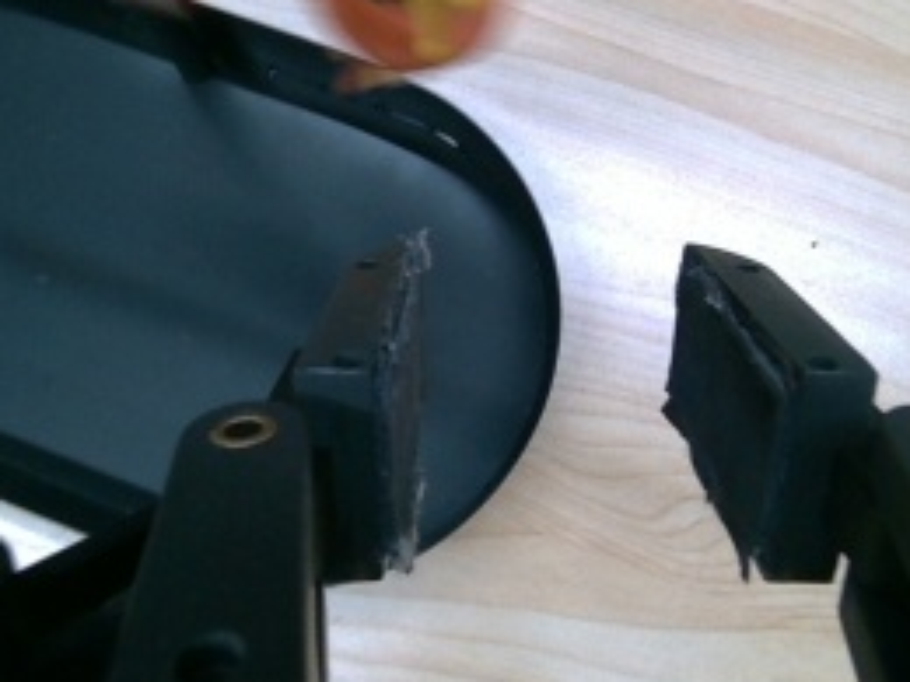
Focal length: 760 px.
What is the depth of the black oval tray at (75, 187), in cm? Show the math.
Real size: about 16.1 cm
Edge pixels: (31, 510), (202, 7)
Size in the image = sqrt((202 - 31)^2 + (510 - 7)^2) = 531 px
Distance = focal length * real size / size in the image = 760 * 16.1 / 531 = 23.0 cm
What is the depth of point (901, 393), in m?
0.24
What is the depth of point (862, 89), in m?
0.27
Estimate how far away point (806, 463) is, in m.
0.08
